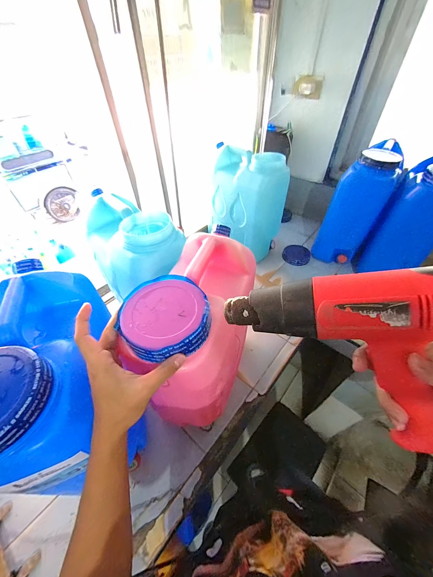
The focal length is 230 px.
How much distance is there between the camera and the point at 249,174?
0.841 meters

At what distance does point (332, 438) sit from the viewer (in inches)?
59.83

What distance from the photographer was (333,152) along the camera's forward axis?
120.7cm

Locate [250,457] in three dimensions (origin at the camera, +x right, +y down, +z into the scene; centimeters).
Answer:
(22.0, 109.7, 150.1)

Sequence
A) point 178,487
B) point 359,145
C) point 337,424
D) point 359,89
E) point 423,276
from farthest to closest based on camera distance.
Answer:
point 337,424 → point 359,145 → point 359,89 → point 178,487 → point 423,276

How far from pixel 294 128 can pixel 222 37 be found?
0.548 m

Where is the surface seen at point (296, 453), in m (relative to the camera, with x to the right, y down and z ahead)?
(0.537, 1.105, 1.550)

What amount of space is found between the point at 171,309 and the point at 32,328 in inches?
10.28

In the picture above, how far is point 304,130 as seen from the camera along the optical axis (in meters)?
1.211

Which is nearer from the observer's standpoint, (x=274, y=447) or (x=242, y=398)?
(x=242, y=398)

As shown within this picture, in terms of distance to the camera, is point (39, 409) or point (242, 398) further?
point (242, 398)

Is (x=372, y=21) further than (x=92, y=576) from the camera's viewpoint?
Yes

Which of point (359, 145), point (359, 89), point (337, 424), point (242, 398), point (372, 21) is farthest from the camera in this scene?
point (337, 424)

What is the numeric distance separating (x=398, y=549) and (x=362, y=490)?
1077 millimetres

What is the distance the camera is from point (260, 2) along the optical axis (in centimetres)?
90.4

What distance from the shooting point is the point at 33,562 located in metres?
0.471

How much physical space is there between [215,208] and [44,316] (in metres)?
0.823

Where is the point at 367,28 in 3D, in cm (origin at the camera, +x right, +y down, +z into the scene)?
(56.9, -98.0, 86.8)

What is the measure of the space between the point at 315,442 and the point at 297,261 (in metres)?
1.280

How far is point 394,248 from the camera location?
0.899m

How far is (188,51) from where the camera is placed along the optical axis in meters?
0.801

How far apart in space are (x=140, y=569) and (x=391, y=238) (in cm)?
119.0

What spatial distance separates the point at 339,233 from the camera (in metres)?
1.023
